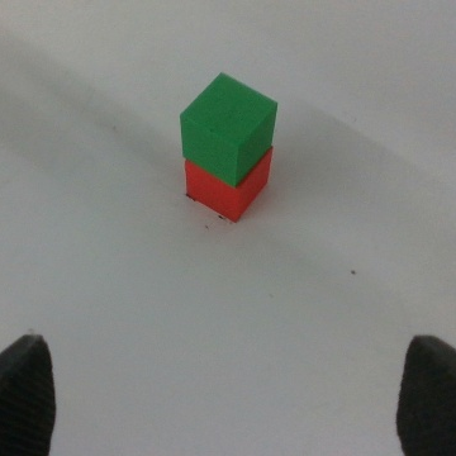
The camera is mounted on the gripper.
**find the forward offset of the green cube from the fingertips along the gripper's pointing direction
Measure in inches. No need to be exact.**
12

**For alignment with the green cube, would you move the gripper left or right?**
right

